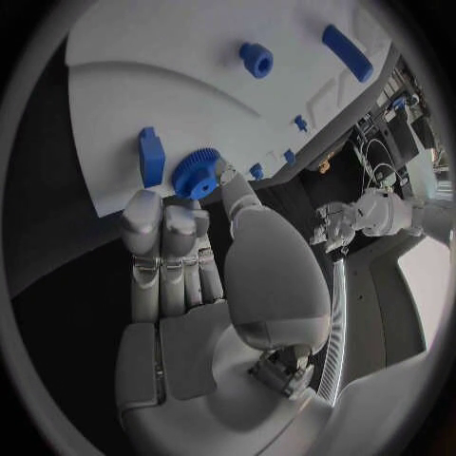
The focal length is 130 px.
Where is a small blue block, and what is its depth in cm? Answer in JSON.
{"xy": [151, 149], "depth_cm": 6.1}
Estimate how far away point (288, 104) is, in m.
0.114
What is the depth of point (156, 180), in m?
0.073
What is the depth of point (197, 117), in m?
0.085
